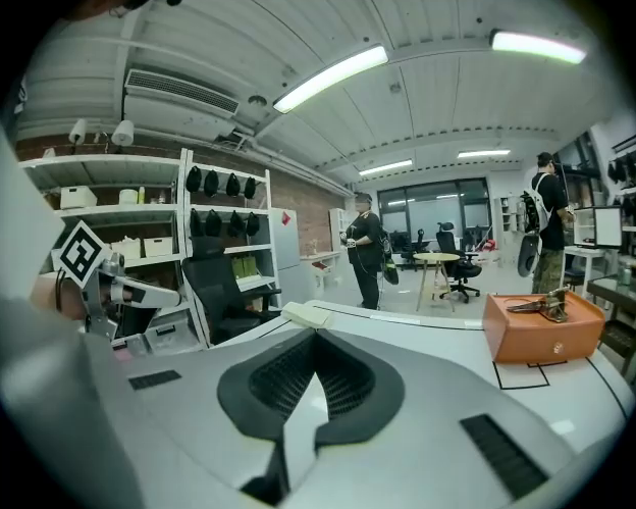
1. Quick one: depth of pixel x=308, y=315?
414mm
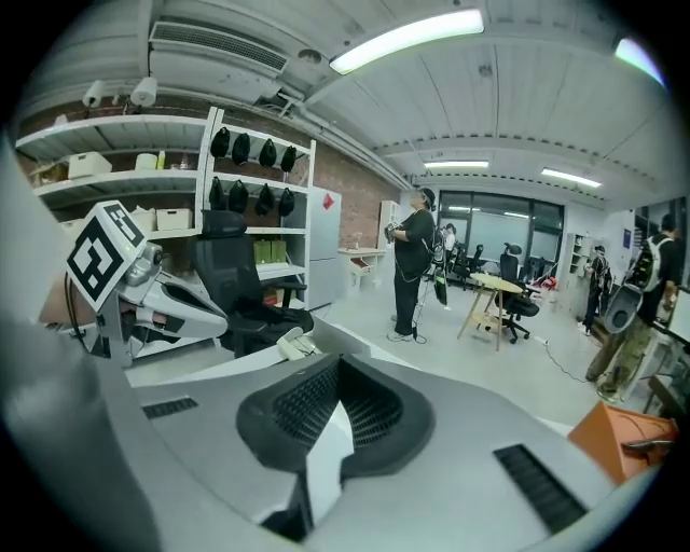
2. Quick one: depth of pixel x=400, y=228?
1540mm
